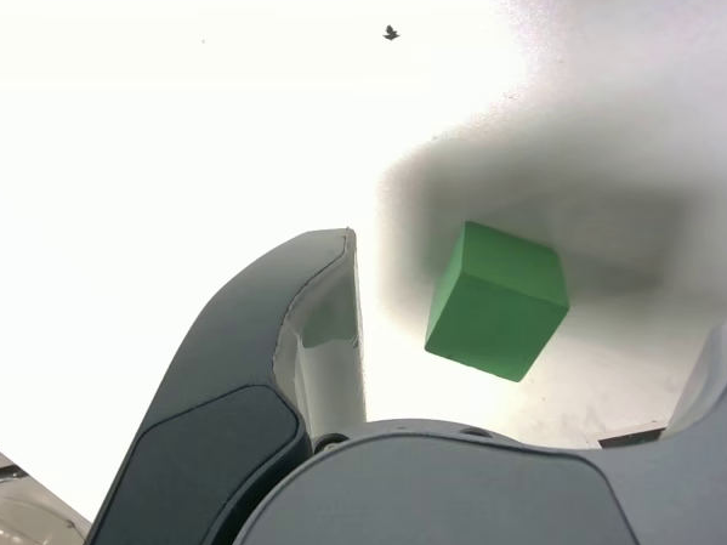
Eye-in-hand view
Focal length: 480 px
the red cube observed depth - Not in this picture
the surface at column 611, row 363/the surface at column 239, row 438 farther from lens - The surface at column 611, row 363
